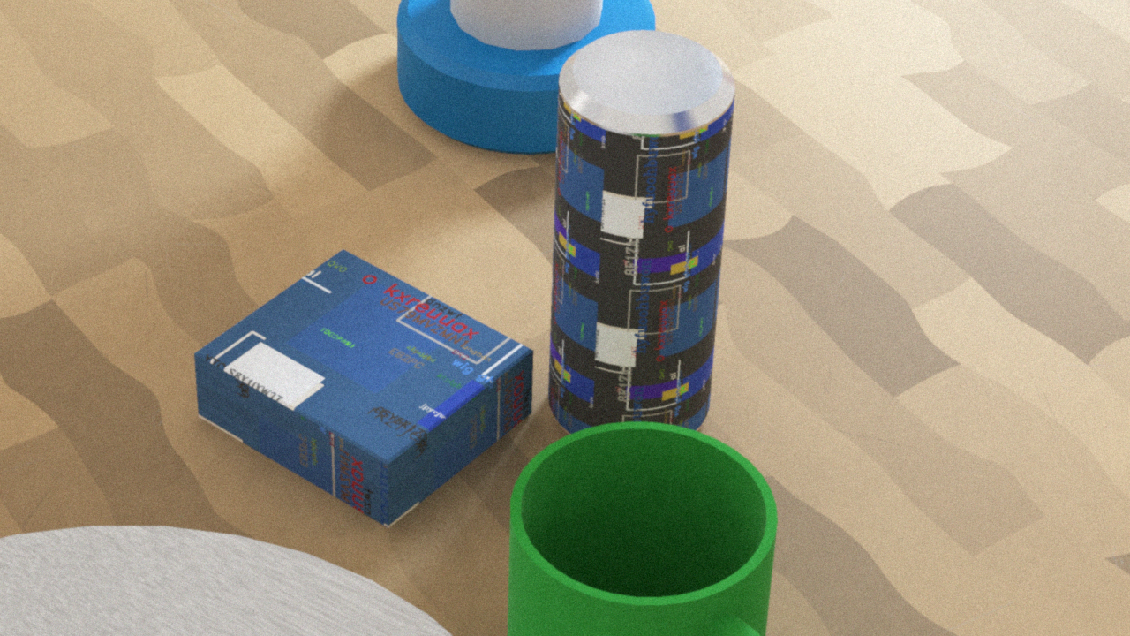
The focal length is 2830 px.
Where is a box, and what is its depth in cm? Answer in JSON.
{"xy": [365, 386], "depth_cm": 89.5}
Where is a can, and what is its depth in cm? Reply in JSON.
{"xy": [638, 230], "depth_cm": 85.3}
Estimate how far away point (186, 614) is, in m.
0.836
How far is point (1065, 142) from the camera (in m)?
1.058
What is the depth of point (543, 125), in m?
1.030
